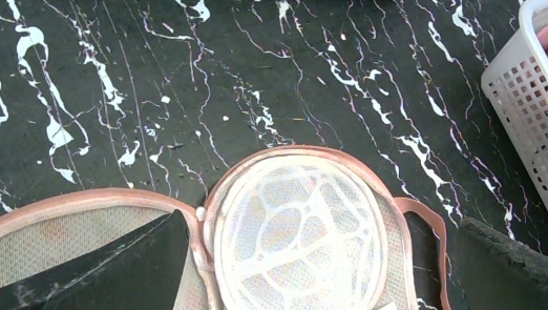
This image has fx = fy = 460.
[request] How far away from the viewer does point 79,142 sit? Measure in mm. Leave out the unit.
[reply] 337
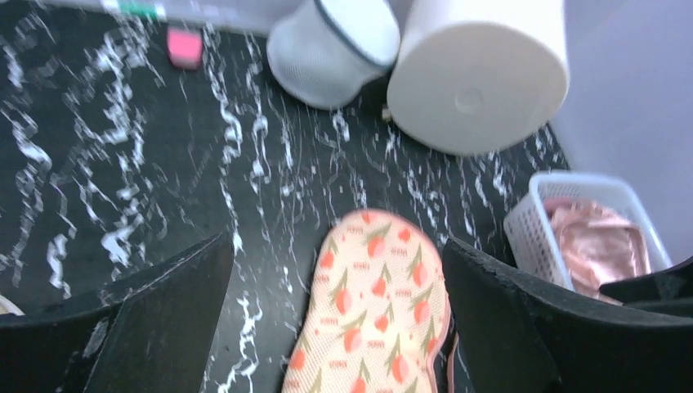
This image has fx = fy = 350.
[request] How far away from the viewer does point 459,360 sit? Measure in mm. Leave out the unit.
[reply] 474
